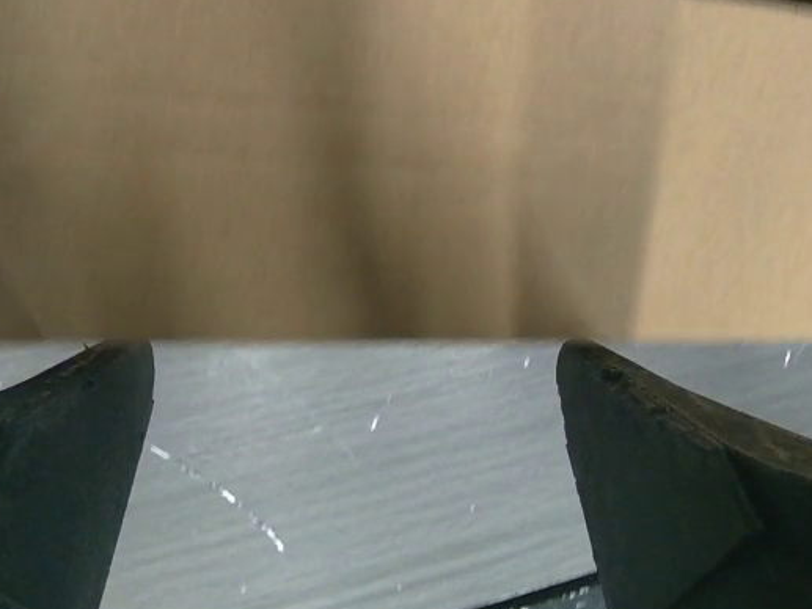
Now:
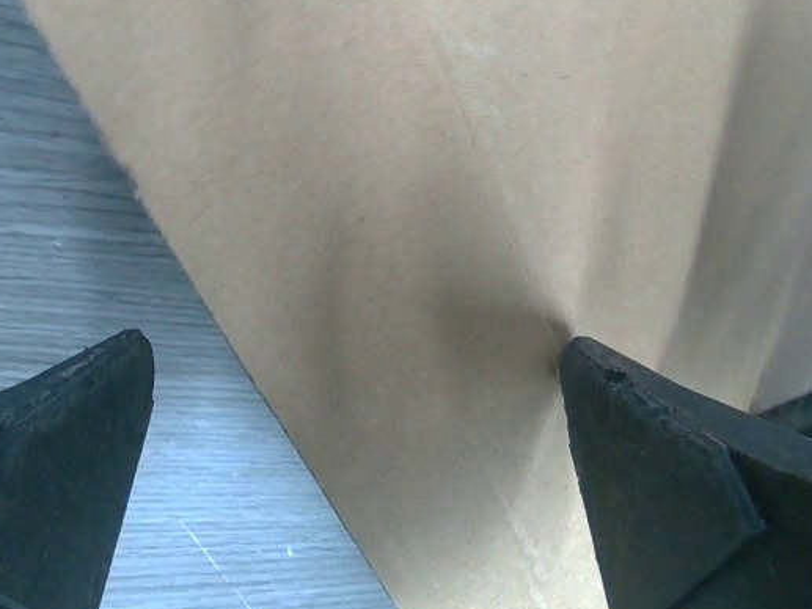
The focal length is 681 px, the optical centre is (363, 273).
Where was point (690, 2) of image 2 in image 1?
out of view
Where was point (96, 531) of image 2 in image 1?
on the gripper
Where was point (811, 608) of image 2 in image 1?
on the gripper
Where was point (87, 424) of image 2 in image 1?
on the gripper
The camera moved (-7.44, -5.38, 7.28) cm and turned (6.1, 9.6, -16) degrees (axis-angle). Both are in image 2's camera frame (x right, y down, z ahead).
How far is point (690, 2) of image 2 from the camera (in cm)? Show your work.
In image 1: out of view, so can't triangulate
Estimated depth: about 14.5 cm
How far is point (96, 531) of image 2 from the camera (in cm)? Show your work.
In image 1: it moves with the camera, so can't triangulate
Estimated depth: about 11.8 cm
